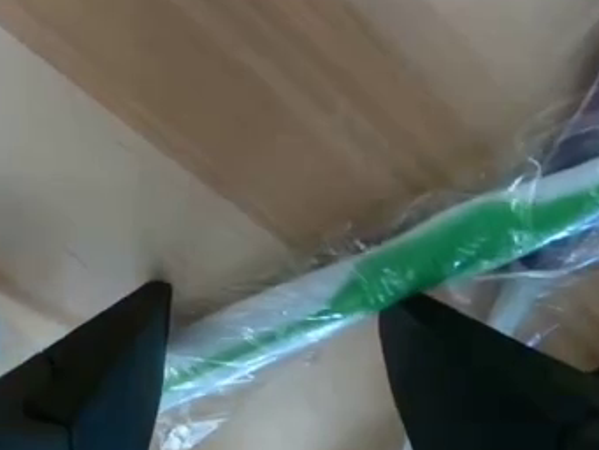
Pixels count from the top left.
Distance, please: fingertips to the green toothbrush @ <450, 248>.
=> 3.4 centimetres.
